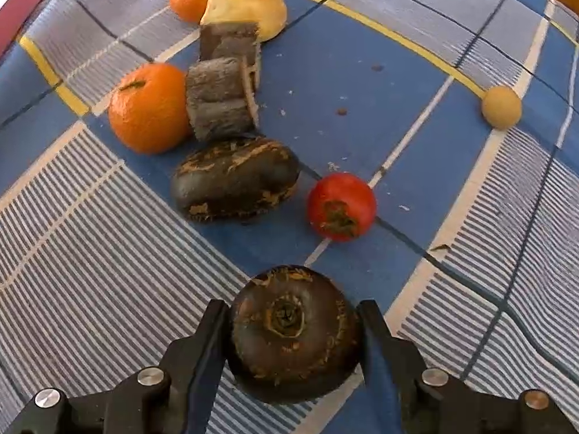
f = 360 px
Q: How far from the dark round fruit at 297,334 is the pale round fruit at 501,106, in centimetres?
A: Close to 15.5 cm.
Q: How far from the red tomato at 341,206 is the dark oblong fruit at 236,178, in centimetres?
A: Close to 3.8 cm.
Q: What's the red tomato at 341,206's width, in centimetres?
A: It measures about 2.5 cm.
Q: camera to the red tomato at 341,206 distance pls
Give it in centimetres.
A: Looks like 12.4 cm.
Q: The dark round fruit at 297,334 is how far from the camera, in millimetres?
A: The depth is 100 mm.
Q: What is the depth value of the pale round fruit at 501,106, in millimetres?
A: Close to 160 mm.
